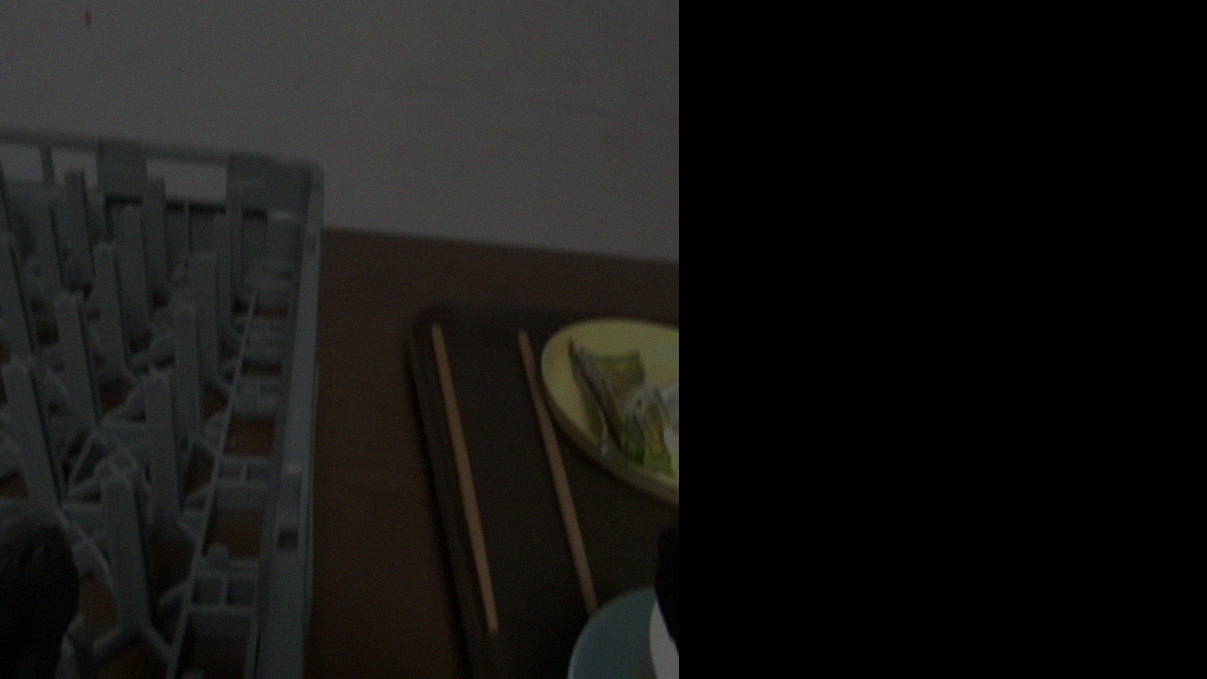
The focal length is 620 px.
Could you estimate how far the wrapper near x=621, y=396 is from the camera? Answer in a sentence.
I'd estimate 387 millimeters.
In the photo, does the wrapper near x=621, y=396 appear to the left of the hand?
No.
